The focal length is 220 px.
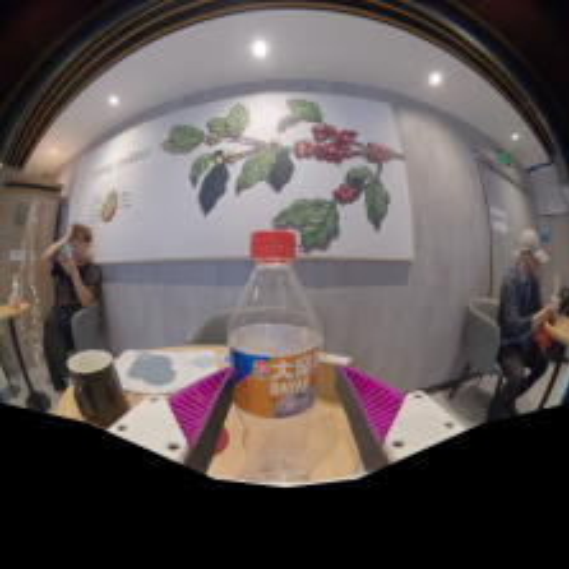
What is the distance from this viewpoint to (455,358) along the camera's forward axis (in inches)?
53.19

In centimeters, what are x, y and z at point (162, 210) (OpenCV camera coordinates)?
(-80.9, -48.8, 125.7)

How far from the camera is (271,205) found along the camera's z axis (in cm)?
122.0

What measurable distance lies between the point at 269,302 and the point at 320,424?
0.237 meters

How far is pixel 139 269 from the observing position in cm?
134.5

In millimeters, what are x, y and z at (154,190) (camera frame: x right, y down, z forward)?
(-895, -649, 1242)

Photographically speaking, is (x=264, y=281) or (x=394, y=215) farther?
(x=394, y=215)

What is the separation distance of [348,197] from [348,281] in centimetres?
49.9

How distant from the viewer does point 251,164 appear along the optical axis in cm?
119.2

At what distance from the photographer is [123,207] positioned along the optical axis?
1.271 metres

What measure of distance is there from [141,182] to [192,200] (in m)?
0.512

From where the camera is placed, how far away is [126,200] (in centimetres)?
126.3

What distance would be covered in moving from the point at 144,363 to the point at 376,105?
1.879 metres

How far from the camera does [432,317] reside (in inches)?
51.63

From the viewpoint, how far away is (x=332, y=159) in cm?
116.6

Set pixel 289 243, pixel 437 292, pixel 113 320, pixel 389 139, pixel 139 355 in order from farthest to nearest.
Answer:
pixel 113 320 > pixel 437 292 > pixel 389 139 > pixel 139 355 > pixel 289 243

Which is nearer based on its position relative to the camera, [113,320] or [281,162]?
[281,162]

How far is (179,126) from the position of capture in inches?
46.18

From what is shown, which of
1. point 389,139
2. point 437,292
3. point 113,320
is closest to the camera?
point 389,139

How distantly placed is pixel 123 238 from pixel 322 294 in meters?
1.466

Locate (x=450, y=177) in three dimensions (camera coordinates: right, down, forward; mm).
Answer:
(1247, -809, 1168)

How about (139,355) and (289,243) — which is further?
(139,355)

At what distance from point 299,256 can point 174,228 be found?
2.650 ft
